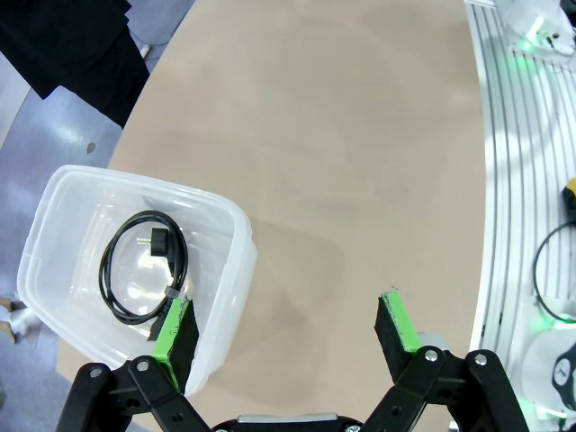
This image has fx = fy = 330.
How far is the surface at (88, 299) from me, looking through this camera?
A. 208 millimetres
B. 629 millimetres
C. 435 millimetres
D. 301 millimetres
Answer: C. 435 millimetres
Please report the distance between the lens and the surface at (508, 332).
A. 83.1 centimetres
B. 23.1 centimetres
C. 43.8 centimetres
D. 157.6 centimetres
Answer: C. 43.8 centimetres
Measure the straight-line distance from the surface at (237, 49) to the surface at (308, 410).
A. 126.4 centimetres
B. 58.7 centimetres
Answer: B. 58.7 centimetres
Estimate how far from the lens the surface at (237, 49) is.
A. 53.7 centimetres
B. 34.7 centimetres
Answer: A. 53.7 centimetres
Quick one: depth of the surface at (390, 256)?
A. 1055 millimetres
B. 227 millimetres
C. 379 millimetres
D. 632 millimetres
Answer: C. 379 millimetres
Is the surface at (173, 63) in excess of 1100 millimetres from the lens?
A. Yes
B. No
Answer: B. No
